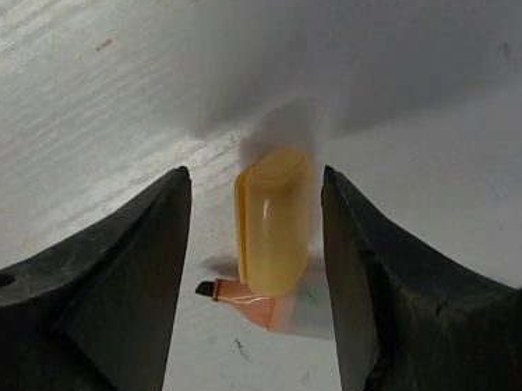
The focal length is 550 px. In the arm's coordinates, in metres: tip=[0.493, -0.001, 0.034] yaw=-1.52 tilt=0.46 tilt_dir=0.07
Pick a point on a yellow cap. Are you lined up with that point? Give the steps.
Yellow cap: at (272, 189)
Where the gripper would land: (254, 178)
Gap right in the picture ~ 0.005 m
Gap up in the picture ~ -0.002 m
Picture right, in the arm's axes = (cos(yaw), sin(yaw)) = (cos(-1.52), sin(-1.52)) = (0.051, -0.999)
Picture up, in the arm's axes = (-sin(yaw), cos(yaw)) = (0.999, 0.051)
Move = gap right * picture right + gap up * picture up = 0.005 * (0.051, -0.999) + (-0.002) * (0.999, 0.051) = (-0.002, -0.005) m
Target = tip + move = (0.493, -0.001) + (-0.002, -0.005) = (0.491, -0.006) m
Length of the move = sqrt((-0.002)**2 + (-0.005)**2) = 0.005 m
Lined up (within 0.02 m)? 0.005 < 0.02, so yes
